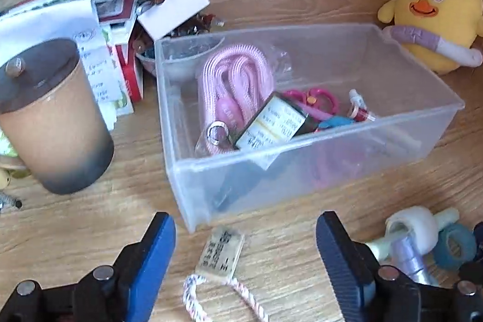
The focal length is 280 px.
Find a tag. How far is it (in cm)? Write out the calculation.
Location: (222, 256)
Endpoints: (204, 247), (237, 260)
Size in the image = sqrt((237 - 204)**2 + (260 - 247)**2) = 35 px
Real size ~ 2.4 cm
Distance from the camera = focal length * real size / size in the image = 280 * 2.4 / 35 = 19.2 cm
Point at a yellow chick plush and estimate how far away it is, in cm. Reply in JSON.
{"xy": [440, 19], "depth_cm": 29.2}
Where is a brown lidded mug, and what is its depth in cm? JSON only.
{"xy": [49, 120], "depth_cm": 16.3}
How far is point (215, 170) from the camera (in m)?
0.16
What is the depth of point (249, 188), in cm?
18.8
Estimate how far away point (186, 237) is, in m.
0.20
